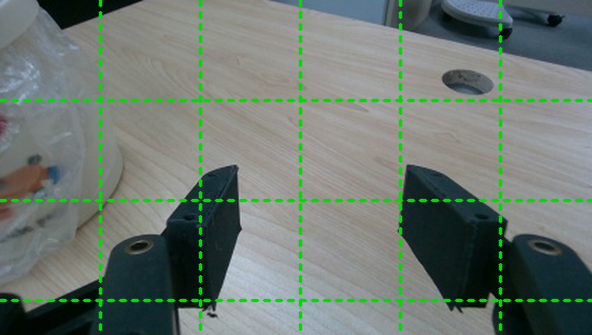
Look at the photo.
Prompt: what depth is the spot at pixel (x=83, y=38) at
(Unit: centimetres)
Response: 44.3

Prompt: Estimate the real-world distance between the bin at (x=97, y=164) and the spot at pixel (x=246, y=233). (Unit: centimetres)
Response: 11.6

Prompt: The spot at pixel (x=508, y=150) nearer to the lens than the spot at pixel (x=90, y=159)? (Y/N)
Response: N.

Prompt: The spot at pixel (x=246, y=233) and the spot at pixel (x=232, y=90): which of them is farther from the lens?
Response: spot at pixel (x=232, y=90)

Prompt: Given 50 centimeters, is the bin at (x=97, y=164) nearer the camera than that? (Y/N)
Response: Y.

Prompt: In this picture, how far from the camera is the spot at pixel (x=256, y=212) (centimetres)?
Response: 21.6

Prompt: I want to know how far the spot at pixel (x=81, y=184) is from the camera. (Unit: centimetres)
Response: 20.1

